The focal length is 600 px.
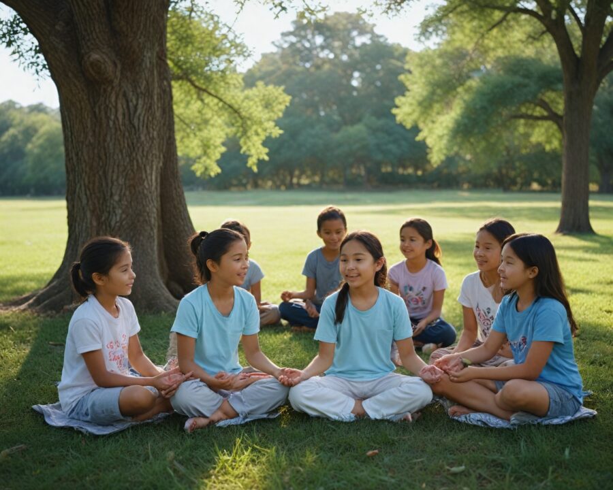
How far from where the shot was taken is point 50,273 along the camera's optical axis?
1067 centimetres

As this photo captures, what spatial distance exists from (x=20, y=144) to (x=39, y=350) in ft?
251

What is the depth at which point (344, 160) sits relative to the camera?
56500 millimetres

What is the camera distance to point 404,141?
55.7 metres

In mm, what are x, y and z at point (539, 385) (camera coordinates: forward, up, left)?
(3510, -829, -1371)

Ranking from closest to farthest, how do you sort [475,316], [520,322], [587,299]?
[520,322]
[475,316]
[587,299]

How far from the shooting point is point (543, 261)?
3580 millimetres

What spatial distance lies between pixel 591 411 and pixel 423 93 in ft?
57.0

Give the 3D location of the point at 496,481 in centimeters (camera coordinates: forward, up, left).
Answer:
(293, -117, -93)

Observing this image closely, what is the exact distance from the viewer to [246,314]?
13.2ft

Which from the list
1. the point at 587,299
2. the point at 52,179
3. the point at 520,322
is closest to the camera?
the point at 520,322

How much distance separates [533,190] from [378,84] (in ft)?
67.9

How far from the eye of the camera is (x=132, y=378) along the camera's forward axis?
12.1 ft

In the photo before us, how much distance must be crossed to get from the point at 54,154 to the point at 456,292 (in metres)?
64.4

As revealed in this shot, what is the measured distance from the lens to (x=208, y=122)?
44.2 ft

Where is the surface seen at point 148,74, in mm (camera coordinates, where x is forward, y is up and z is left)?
(6668, 1911, 1766)

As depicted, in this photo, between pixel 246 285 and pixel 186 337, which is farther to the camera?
pixel 246 285

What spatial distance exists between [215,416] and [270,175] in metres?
58.6

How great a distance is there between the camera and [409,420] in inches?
146

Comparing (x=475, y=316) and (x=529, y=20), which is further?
(x=529, y=20)

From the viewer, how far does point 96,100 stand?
21.2 feet

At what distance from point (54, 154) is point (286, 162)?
26.1 m

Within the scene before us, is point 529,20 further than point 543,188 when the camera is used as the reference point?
No
